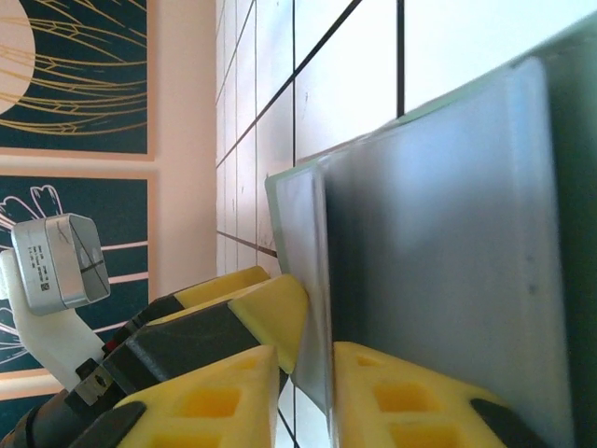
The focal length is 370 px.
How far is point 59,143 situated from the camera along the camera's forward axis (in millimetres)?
577

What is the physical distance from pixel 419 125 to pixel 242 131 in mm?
288

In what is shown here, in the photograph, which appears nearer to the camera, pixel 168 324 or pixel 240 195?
pixel 168 324

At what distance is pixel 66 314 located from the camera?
181mm

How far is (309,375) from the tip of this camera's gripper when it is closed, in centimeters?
7.8

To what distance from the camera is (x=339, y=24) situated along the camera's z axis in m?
0.141

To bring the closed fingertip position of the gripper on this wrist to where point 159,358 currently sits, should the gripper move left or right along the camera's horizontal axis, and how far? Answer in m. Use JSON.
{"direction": "left", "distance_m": 0.048}

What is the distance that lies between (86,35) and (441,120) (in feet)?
2.253

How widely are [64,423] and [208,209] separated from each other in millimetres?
493

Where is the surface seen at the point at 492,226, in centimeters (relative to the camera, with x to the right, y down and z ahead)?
(3.6, 0.0, 6.8)

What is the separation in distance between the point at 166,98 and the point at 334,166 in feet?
1.872

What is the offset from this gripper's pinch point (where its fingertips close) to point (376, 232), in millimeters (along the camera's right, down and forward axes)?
(21, -33, 15)

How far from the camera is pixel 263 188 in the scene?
27.0cm

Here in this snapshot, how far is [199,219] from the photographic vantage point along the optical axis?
2.077 feet

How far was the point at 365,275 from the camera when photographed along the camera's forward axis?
11.6 centimetres

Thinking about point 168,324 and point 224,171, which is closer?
point 168,324

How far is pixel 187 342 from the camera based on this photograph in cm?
12.5

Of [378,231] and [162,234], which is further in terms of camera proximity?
[162,234]

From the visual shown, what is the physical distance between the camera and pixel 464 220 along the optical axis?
2.93 inches

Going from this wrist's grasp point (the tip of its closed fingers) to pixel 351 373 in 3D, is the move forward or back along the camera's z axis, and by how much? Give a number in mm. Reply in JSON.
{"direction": "back", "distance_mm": 20}

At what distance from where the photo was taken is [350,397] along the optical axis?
66mm

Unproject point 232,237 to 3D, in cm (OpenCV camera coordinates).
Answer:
(-7.4, 1.1, 42.0)

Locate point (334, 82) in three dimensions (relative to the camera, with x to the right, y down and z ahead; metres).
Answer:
(0.014, -0.058, 0.147)

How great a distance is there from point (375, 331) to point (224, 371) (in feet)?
0.173

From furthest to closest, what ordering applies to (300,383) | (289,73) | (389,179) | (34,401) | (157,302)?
(34,401) → (157,302) → (289,73) → (300,383) → (389,179)

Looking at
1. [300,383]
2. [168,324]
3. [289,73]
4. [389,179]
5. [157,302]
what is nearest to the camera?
[389,179]

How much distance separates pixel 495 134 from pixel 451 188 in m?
0.014
